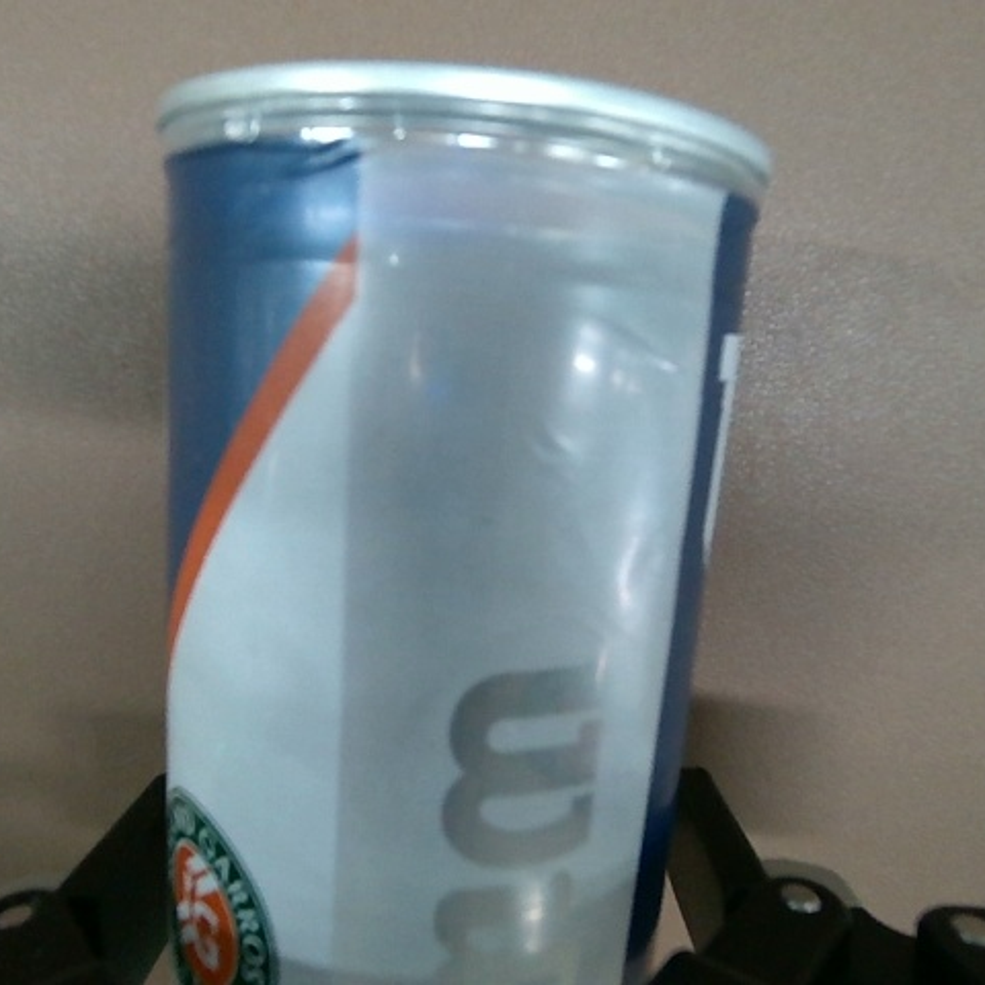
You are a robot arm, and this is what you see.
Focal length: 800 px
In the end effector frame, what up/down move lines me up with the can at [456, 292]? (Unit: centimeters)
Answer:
Estimate: 9.0 centimeters up.
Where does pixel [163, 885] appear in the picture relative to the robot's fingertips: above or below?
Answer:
Pixel [163, 885] appears below the robot's fingertips in the picture.
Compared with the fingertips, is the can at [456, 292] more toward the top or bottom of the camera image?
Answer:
The can at [456, 292] is nearer the top of the camera image than the fingertips.
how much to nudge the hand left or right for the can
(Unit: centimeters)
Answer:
Probably 0.7 centimeters right.
